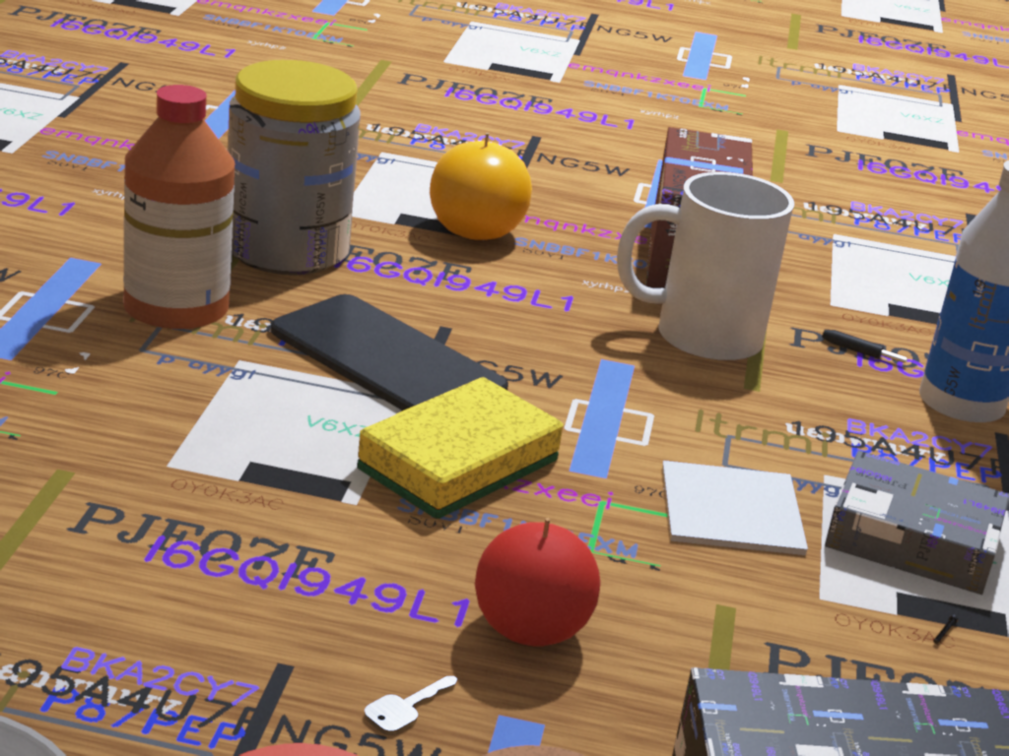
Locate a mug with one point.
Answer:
(716, 263)

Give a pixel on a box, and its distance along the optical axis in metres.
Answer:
(917, 522), 0.939 metres

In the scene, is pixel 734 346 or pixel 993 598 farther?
pixel 734 346

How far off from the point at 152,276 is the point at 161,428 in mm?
128

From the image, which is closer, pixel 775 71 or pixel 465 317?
pixel 465 317

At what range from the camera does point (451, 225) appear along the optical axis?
1.231m

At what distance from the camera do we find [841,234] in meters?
1.340

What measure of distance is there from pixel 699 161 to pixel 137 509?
51.2 cm

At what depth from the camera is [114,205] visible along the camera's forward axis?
123.3 centimetres

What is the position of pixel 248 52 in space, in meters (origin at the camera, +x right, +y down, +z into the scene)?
(-0.229, -0.292, 1.539)

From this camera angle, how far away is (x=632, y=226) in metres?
1.122

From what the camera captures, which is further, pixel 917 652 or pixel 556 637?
pixel 917 652

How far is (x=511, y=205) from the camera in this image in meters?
1.220

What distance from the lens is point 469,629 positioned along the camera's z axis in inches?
33.71

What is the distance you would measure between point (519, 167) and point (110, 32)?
50.7 cm

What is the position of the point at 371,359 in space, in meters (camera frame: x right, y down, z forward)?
(-0.082, -0.011, 1.065)

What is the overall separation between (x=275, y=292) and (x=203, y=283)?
76 millimetres

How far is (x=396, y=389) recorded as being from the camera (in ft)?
3.401

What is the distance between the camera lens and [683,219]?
1.114 m
